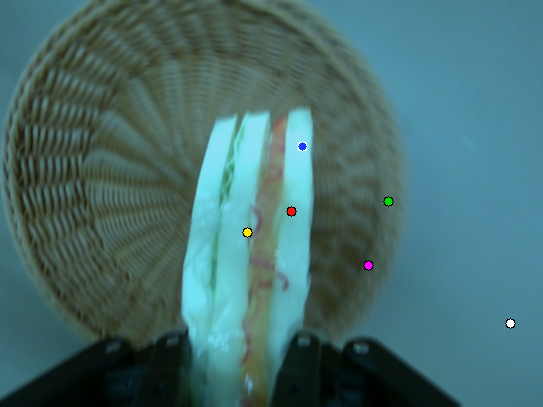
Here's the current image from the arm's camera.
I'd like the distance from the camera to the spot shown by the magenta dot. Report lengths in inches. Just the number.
9.1
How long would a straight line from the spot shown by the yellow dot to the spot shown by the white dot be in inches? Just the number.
10.8
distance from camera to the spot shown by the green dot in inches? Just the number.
8.5
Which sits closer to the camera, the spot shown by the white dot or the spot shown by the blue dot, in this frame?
spot shown by the blue dot
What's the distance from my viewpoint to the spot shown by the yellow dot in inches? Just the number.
5.1
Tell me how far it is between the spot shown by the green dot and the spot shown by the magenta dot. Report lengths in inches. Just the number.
1.9
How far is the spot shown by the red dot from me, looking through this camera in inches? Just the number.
5.3
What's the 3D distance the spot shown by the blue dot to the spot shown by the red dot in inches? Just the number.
1.3
